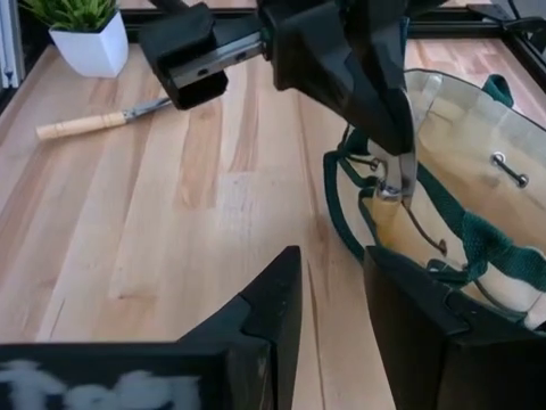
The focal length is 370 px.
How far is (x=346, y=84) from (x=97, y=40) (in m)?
0.42

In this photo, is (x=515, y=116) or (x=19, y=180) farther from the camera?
(x=19, y=180)

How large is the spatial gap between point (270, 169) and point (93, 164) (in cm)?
19.3

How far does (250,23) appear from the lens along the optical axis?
0.19 metres

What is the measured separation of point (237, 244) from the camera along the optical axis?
13.83 inches

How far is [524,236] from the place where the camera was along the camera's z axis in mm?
241

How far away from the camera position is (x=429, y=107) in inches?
11.50

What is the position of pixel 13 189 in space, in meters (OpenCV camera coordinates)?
(-0.266, -0.016, 0.402)

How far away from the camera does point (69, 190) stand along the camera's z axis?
1.309ft

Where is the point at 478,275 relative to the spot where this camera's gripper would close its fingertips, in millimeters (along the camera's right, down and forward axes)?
(85, 18, 72)

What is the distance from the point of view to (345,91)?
17.7cm

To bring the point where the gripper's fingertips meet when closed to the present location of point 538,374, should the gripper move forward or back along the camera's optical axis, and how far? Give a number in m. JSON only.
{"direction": "back", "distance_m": 0.069}

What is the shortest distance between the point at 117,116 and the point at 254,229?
228 mm

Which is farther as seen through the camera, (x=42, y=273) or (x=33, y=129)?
(x=33, y=129)

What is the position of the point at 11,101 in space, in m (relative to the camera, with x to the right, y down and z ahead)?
(-0.329, -0.131, 0.494)

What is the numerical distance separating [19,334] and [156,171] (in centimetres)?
18.9

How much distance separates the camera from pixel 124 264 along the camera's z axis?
34.3cm

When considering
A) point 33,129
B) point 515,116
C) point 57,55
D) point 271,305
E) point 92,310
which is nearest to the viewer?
point 271,305

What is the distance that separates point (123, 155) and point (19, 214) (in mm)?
114

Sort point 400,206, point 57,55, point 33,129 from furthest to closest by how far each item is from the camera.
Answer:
1. point 57,55
2. point 33,129
3. point 400,206

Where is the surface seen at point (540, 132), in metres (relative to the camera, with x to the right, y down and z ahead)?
(0.184, -0.050, 0.236)

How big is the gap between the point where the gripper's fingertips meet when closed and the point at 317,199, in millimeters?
275

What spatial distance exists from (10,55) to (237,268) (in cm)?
44.1

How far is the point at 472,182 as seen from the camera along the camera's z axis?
274 millimetres

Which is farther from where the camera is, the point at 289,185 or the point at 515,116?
the point at 289,185

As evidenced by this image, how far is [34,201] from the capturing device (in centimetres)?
39.2

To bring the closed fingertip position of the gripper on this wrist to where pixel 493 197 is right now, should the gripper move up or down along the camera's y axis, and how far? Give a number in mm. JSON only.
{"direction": "up", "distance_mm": 24}
